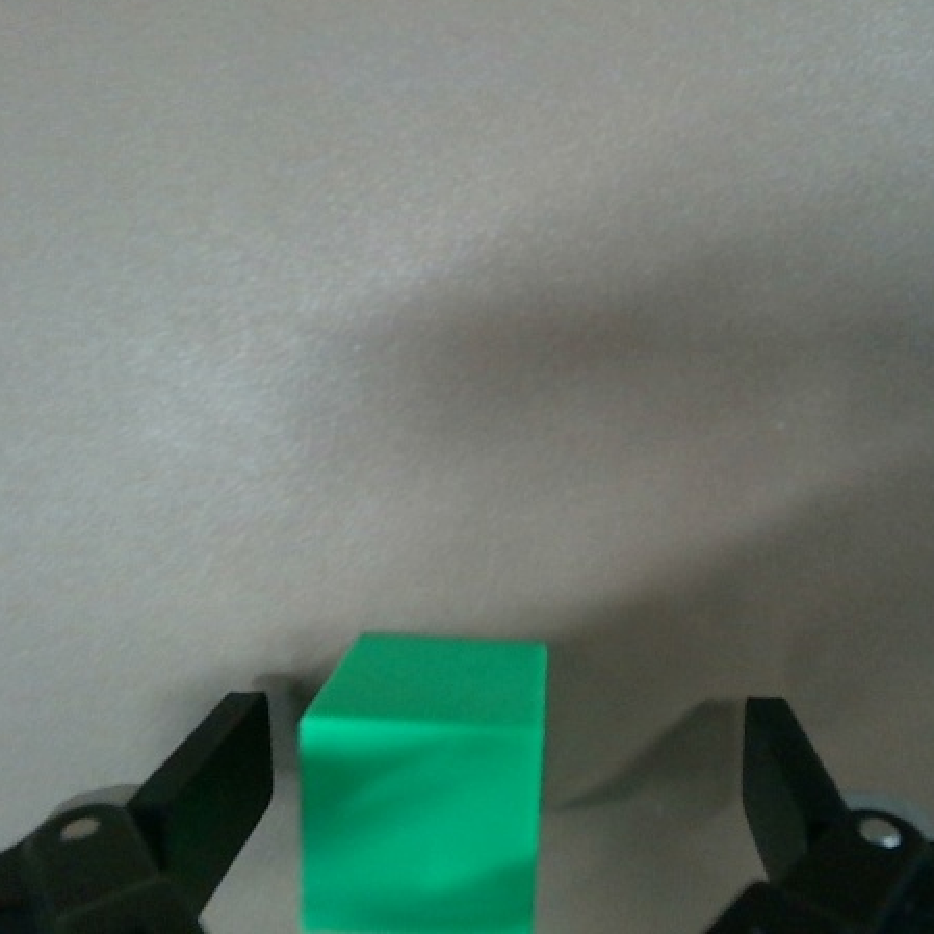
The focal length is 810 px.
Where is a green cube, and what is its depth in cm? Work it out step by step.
Pixel: (427, 789)
Edge pixels: (302, 784), (541, 784)
Span in the image = 541 - 302 = 239 px
Actual span ≈ 3.6 cm
Depth = focal length · actual span / span in the image = 810 · 3.6 / 239 = 12.2 cm
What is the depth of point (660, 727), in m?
0.149
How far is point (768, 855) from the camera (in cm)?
12.9
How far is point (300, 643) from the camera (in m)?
0.149
